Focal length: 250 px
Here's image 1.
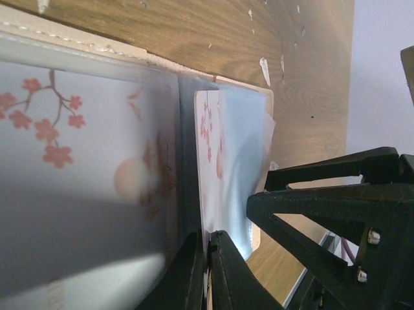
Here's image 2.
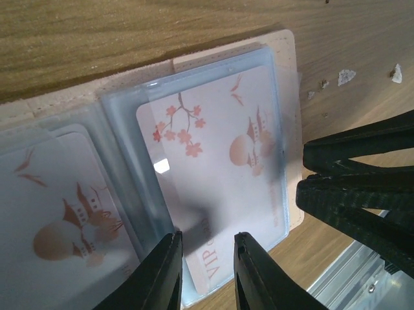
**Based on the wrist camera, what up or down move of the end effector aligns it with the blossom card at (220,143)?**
Up 0.035 m

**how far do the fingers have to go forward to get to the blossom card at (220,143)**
Approximately 0.018 m

